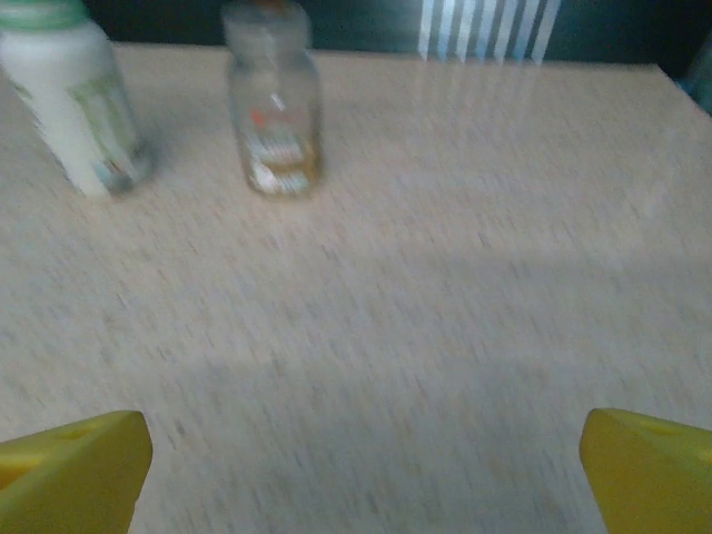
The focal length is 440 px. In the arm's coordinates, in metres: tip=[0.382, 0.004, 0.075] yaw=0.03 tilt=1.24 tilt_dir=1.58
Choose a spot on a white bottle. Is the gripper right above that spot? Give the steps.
White bottle: at (58, 60)
Where the gripper would land: (354, 527)
Offset right in the picture ≈ -0.143 m
Offset up in the picture ≈ 0.174 m
Picture right, in the arm's axes = (cos(yaw), sin(yaw)) = (cos(0.03), sin(0.03)) = (1.000, 0.030)
Picture up, in the arm's axes = (-sin(yaw), cos(yaw)) = (-0.030, 1.000)
Move = offset right × picture right + offset up × picture up = -0.143 × (1.000, 0.030) + 0.174 × (-0.030, 1.000) = (-0.148, 0.170) m
Target = tip + move = (0.382, 0.004) + (-0.148, 0.170) = (0.234, 0.174) m
Length of the move = √((-0.148)² + 0.170²) = 0.225 m
Lined up (within 0.02 m)? 0.225 ≥ 0.02, so no
